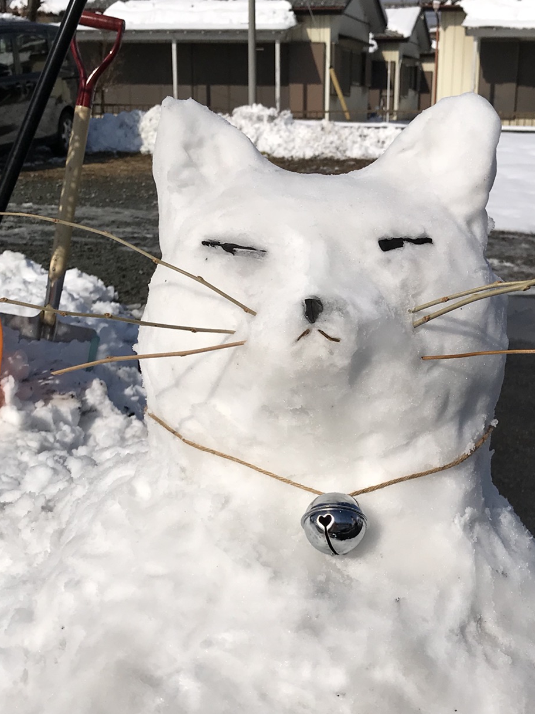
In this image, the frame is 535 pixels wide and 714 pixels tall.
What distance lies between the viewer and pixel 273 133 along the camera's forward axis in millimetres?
16207

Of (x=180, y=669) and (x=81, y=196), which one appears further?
(x=81, y=196)

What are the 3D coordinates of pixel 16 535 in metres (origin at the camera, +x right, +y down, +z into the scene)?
(-0.60, 0.43, 2.12)

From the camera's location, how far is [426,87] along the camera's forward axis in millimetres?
42985

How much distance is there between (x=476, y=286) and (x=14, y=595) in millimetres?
1188

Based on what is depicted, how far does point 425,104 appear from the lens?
140 ft

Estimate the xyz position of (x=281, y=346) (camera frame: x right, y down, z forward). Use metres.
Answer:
(0.02, -0.02, 1.47)

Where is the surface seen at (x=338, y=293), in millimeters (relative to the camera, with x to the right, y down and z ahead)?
(125, -110, 1498)

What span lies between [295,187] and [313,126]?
14661 millimetres

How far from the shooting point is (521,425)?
13.9 feet

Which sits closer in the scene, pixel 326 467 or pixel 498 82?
pixel 326 467

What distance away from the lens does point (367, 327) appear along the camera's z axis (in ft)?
4.91

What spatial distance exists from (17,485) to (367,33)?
96.6 feet

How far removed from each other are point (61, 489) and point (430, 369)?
3.96 ft

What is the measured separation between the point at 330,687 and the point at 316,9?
25.2m

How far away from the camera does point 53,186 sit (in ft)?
36.4

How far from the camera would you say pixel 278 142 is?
16057 mm

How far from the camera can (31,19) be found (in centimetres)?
2260

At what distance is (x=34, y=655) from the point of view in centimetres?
164

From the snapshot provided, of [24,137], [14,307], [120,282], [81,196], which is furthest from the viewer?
[81,196]

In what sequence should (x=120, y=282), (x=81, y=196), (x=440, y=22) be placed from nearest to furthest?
(x=120, y=282), (x=81, y=196), (x=440, y=22)

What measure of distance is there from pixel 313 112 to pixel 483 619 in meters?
25.5

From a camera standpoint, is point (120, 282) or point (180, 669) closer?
point (180, 669)
